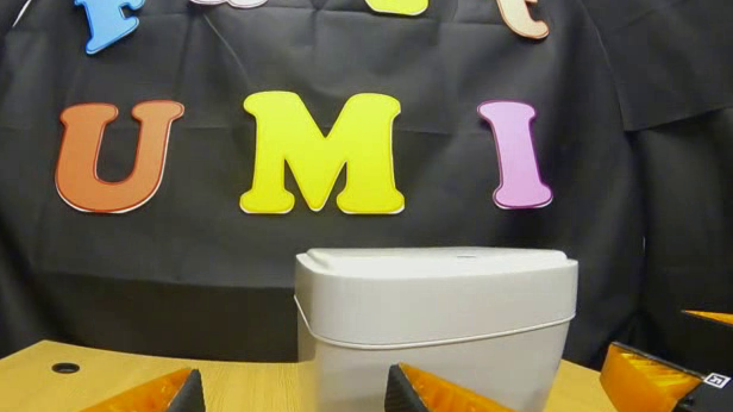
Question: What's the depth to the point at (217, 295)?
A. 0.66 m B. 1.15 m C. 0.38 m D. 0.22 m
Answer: A.

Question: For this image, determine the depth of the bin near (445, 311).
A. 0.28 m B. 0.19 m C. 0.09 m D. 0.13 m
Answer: B.

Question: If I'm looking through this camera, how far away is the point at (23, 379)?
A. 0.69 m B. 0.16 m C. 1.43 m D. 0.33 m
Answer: D.

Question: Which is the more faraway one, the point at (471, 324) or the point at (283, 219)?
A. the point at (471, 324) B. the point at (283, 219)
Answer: B.

